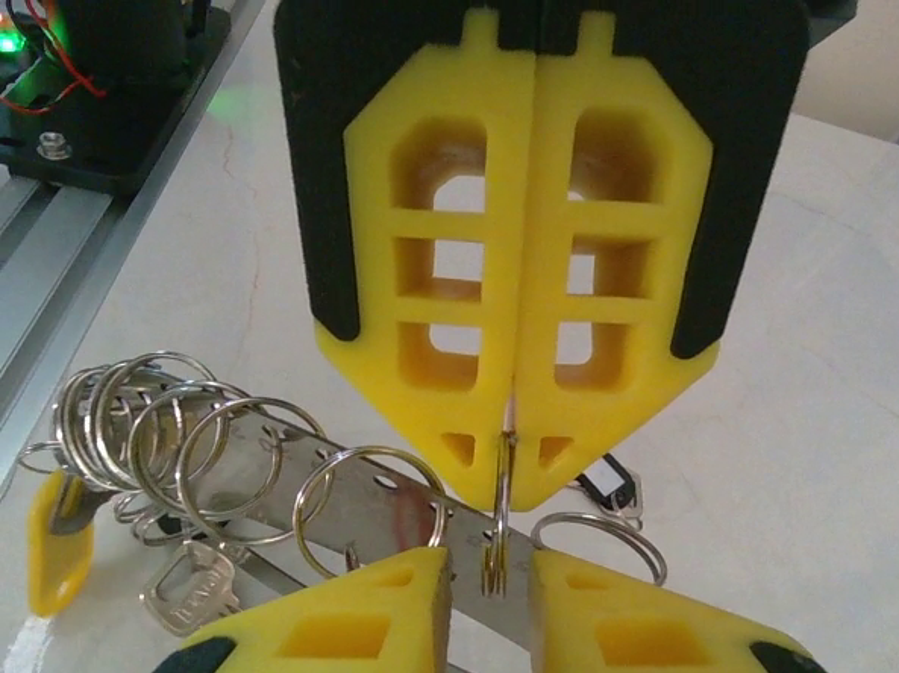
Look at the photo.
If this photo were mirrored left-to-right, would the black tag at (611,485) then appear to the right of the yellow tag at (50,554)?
no

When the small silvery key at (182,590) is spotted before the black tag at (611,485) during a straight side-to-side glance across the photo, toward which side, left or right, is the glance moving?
right

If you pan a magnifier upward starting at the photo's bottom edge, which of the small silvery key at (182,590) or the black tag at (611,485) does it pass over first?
the small silvery key

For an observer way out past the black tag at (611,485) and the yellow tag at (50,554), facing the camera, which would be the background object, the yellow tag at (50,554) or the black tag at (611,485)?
the yellow tag

